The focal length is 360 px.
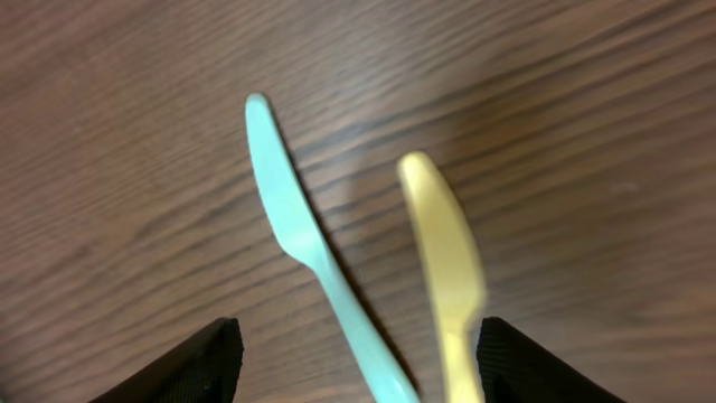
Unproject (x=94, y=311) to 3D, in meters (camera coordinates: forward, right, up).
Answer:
(0.205, -0.148, -0.063)

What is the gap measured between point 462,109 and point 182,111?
0.123 meters

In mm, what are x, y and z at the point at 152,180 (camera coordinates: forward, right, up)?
(176, -99, 10)

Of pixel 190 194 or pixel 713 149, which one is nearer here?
pixel 713 149

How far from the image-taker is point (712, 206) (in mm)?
140

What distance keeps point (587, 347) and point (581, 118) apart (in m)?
0.103

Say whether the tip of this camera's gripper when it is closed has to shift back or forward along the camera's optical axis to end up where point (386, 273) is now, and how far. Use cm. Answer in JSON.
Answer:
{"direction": "forward", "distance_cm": 7.4}

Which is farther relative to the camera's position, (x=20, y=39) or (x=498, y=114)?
(x=20, y=39)

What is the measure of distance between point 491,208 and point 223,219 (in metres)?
0.124

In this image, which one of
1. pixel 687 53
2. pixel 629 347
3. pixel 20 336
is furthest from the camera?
pixel 20 336

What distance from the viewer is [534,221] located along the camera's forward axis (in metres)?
0.152

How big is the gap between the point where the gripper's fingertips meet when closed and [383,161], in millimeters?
80

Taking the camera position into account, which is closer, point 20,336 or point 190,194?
point 190,194

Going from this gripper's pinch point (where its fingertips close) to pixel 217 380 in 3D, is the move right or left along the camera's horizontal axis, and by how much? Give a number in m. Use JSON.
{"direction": "left", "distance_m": 0.031}

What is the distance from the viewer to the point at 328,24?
5.69 inches

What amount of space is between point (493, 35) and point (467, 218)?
0.073 meters

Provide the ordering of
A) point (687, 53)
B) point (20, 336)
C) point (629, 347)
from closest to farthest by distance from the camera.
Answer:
point (687, 53), point (629, 347), point (20, 336)

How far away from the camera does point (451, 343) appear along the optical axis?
0.566ft

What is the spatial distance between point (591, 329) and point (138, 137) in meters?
0.226

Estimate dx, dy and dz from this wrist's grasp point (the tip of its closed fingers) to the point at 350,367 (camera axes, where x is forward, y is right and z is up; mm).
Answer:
(91, -2, -51)

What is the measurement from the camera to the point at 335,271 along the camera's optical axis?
171 millimetres

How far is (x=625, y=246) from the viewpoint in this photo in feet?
0.488

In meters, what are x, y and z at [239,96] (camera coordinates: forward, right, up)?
(0.158, -0.050, 0.045)

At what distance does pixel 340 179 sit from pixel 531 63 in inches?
3.47

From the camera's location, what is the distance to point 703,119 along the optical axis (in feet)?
0.434

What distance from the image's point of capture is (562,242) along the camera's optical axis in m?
0.152

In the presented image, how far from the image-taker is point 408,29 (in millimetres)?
140
